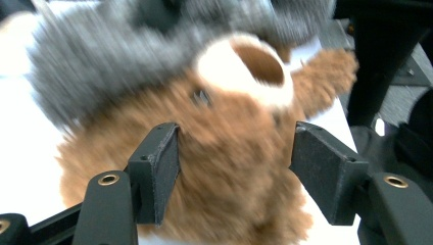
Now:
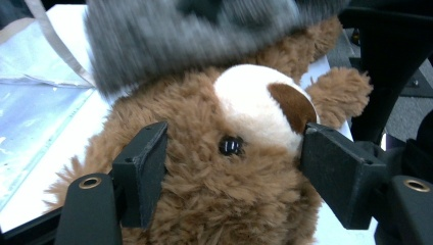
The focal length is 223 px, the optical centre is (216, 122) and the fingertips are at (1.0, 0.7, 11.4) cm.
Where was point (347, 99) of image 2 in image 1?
[335, 72]
